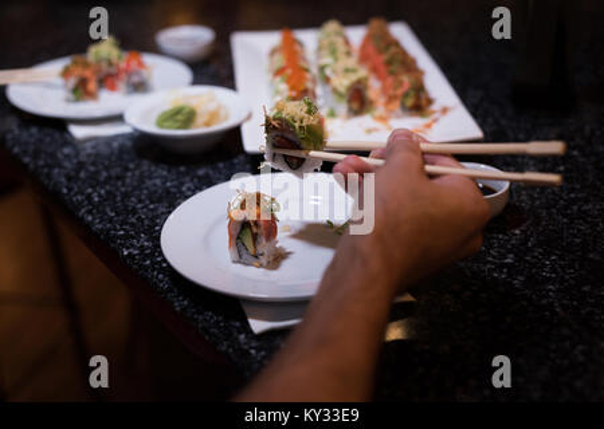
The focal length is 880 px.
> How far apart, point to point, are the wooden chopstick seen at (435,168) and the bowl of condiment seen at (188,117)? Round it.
Around 32cm.
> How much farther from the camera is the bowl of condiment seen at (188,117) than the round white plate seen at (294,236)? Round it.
Around 16cm.
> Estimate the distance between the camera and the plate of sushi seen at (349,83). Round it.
Around 94cm.
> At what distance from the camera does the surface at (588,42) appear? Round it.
Around 114cm.
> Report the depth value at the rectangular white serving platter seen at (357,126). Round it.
Around 91cm.
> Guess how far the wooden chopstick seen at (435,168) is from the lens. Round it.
Around 63cm.
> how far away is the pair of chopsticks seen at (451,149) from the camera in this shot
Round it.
Around 63cm.
